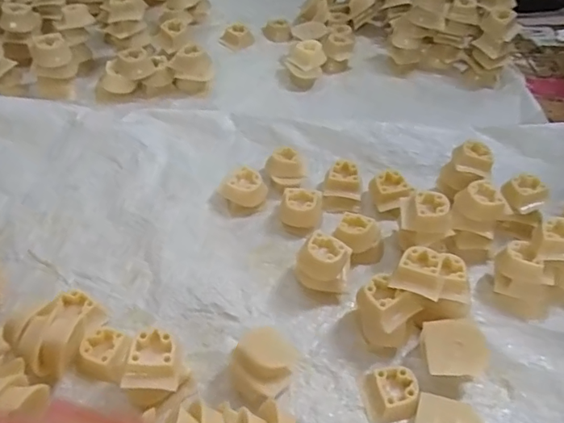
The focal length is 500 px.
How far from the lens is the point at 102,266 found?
0.457 m

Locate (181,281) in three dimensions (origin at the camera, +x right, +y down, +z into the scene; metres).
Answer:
(-0.087, 0.061, 0.436)

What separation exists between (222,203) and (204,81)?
228 mm

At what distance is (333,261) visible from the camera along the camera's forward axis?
41.2 centimetres

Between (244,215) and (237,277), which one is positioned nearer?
(237,277)

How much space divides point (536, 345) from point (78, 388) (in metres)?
0.362

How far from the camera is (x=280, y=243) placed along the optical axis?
48.4cm

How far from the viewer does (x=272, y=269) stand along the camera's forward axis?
0.461 meters

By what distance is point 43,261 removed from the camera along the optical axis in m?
0.454

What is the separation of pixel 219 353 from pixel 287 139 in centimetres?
27.1

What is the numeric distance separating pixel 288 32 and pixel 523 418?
603mm

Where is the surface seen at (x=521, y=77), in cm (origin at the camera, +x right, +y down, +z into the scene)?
(33.5, -18.8, 69.7)

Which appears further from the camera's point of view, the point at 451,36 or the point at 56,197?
the point at 451,36

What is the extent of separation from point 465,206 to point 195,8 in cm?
54.6

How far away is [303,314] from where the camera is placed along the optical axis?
428 millimetres

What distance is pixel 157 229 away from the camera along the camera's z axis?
18.86 inches

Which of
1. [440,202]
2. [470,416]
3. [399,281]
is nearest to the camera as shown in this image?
[470,416]

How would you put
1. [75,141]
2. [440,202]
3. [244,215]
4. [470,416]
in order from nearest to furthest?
[470,416] < [440,202] < [244,215] < [75,141]

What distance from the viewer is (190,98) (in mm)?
649

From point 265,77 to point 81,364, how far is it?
1.470ft

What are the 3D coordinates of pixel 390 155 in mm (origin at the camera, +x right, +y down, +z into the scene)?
(123, -63, 564)

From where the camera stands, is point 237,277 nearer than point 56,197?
Yes

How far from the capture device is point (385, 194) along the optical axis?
499 mm
